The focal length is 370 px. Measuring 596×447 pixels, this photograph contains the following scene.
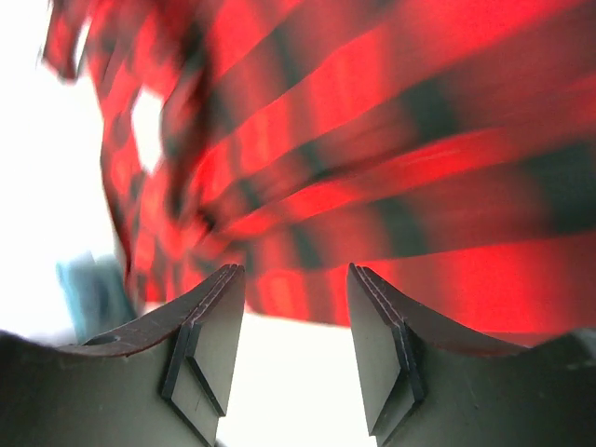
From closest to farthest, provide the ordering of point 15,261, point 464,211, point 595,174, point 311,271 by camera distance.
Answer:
point 595,174, point 464,211, point 311,271, point 15,261

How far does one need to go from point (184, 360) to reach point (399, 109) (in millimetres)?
155

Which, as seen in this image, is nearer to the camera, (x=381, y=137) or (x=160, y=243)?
(x=381, y=137)

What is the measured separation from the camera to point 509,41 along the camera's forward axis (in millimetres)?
141

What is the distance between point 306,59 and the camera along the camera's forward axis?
221mm

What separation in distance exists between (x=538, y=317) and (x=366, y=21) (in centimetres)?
16.1

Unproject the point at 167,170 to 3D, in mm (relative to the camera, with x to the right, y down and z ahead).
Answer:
(-121, -48, 342)

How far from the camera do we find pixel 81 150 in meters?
0.66

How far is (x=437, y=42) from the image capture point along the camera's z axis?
6.32 inches

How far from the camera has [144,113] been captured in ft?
1.35

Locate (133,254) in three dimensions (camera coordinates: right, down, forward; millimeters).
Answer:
(-226, 45, 508)

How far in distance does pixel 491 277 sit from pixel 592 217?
4.7cm

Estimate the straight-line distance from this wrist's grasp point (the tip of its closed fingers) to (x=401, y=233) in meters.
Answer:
0.08

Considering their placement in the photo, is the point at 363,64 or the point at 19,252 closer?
the point at 363,64

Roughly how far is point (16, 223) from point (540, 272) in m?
0.86

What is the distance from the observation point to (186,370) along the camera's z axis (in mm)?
76

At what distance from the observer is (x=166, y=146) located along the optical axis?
1.089ft

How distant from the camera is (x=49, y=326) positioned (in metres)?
0.73

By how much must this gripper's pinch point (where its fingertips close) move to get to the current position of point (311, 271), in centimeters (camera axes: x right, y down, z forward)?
(1.4, 1.6, 10.7)

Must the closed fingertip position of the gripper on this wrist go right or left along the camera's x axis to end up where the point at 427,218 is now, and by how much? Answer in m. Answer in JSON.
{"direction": "right", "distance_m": 0.069}

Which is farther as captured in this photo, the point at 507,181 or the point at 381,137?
the point at 381,137

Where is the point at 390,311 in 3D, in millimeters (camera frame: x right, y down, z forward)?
(24, 23, 92)

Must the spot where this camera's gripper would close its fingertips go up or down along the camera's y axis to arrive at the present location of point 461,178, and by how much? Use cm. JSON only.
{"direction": "up", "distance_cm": 3.9}

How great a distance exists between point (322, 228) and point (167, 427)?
0.18 m

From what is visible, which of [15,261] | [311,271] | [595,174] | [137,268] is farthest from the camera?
[15,261]

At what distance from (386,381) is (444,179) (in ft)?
0.37

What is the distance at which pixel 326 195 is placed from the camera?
228 mm
